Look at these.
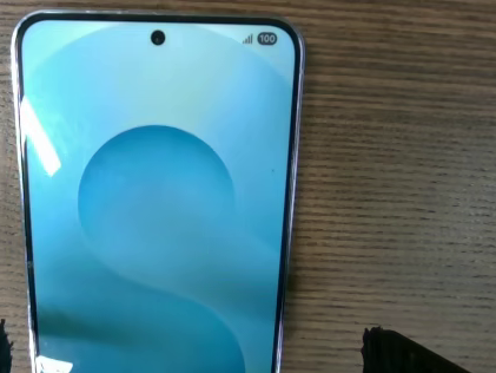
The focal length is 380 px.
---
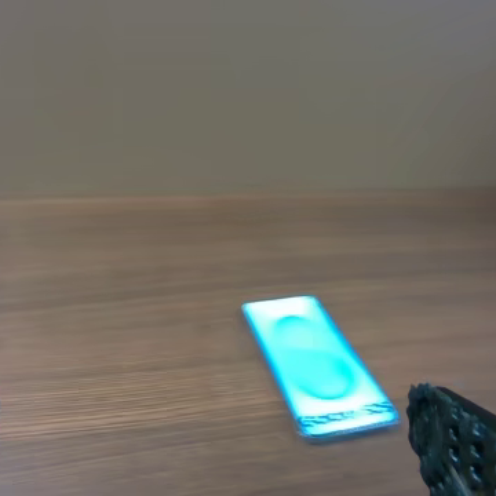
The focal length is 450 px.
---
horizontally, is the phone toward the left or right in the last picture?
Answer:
right
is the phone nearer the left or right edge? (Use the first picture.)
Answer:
left
